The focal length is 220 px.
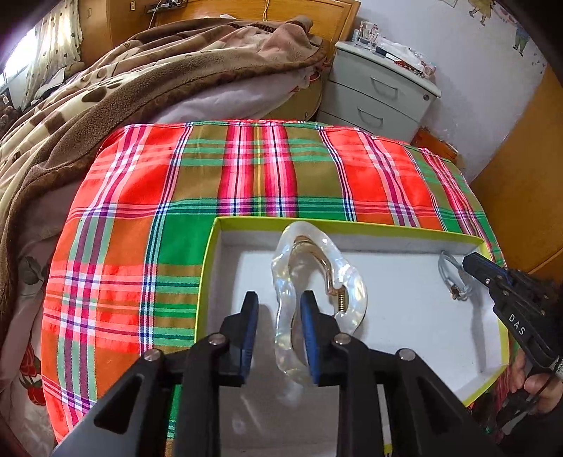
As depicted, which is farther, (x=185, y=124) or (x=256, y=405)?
(x=185, y=124)

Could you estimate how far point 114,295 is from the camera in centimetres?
12.0

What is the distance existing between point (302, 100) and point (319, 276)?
679 mm

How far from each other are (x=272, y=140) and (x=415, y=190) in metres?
0.175

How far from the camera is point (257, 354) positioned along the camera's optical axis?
0.119 m

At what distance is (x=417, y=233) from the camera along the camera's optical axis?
152 mm

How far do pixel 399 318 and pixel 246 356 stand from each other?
0.416ft

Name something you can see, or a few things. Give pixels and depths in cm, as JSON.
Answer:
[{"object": "box", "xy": [352, 226], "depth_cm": 14.2}, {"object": "plaid cloth", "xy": [267, 168], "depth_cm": 19.1}]

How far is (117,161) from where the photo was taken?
177mm

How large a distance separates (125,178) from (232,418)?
0.218 meters

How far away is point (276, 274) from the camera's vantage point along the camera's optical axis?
110 mm

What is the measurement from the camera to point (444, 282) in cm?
16.3

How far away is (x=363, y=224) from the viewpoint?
141 mm

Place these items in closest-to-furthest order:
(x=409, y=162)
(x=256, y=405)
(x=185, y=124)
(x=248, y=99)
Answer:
(x=256, y=405) → (x=185, y=124) → (x=409, y=162) → (x=248, y=99)

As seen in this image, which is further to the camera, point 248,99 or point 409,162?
point 248,99

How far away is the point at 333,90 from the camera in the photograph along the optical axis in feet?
2.105

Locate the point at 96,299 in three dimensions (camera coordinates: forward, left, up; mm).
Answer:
(115, 136, -43)

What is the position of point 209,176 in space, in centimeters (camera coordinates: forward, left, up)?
(18.1, 6.2, 5.8)
